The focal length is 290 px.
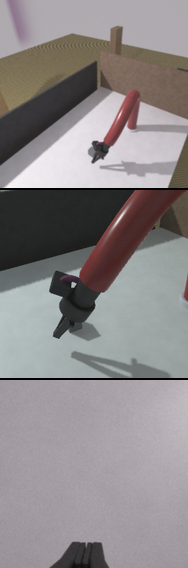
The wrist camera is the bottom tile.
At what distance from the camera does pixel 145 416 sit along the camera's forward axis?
0.752ft

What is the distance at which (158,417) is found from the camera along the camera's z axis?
0.750ft

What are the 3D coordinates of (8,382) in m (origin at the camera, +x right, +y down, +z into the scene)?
(-0.071, -0.076, 0.240)

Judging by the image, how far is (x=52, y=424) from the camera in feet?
0.73

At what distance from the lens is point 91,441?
21.7 centimetres

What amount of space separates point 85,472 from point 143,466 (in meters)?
0.04

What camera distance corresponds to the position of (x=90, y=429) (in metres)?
0.22

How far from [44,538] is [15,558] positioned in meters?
0.02

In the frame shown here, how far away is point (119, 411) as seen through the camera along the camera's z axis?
230 mm

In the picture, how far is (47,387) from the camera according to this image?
23.9cm

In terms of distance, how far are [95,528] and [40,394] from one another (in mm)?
120

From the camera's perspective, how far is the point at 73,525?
0.19 meters

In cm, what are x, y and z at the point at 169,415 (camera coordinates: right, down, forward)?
(6.2, -4.8, 23.0)

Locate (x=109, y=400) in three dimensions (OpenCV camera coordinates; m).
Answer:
(0.013, -0.061, 0.235)

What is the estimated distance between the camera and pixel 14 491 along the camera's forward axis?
0.20 metres
